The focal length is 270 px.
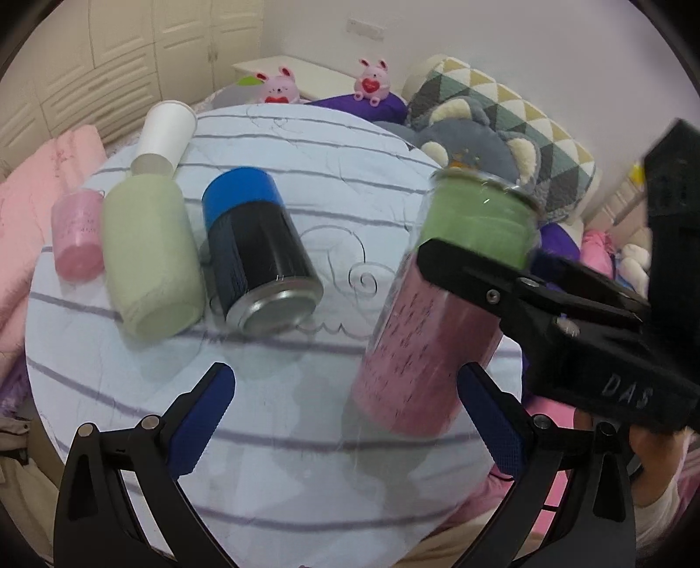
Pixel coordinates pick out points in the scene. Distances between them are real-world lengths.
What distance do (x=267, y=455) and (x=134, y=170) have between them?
0.950 ft

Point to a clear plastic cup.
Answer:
(442, 302)

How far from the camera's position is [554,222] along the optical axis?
0.631m

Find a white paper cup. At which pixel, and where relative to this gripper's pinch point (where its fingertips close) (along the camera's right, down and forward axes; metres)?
(166, 131), offset (-0.189, -0.201, 0.074)

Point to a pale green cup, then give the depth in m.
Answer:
[148, 257], 0.132 m

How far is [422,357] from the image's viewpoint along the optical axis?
11.5cm

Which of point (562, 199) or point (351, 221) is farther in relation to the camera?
point (562, 199)

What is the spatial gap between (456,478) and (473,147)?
775 mm

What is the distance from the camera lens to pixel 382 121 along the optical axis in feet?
2.366

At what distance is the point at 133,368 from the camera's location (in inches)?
5.75

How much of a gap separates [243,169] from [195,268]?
0.083 meters

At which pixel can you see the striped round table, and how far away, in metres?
(279, 471), 0.137 metres

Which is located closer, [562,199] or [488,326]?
[488,326]

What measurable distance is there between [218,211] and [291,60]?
5.622 feet

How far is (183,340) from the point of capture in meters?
0.167

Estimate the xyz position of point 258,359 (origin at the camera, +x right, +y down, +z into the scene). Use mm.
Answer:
(-58, 48, 172)

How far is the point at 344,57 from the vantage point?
1052mm

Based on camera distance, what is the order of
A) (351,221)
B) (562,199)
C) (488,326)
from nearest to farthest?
(488,326)
(351,221)
(562,199)

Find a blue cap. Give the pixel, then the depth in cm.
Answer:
[240, 194], 16.5 cm

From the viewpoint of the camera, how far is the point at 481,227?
10.3 cm

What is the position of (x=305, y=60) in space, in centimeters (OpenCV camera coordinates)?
(-24.1, -141.0, 121.2)

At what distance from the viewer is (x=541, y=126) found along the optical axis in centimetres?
57.9

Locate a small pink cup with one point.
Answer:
[76,232]
